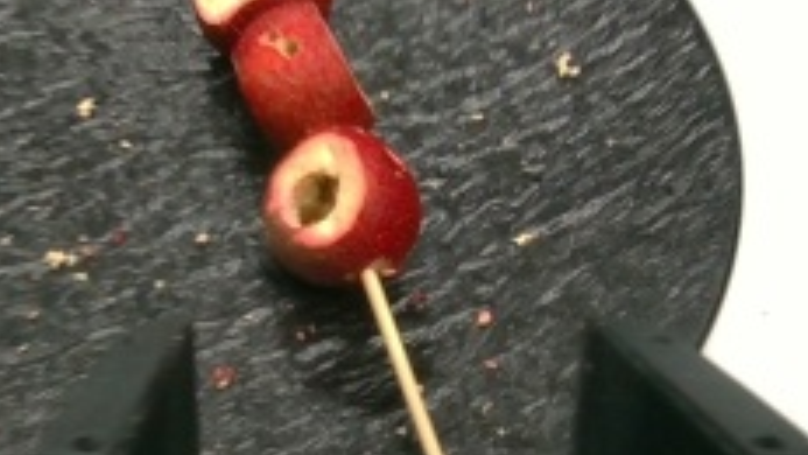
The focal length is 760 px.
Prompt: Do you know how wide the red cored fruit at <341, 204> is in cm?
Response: My estimate is 2.9 cm.

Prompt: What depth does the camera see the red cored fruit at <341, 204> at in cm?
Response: I'd estimate 13.8 cm.

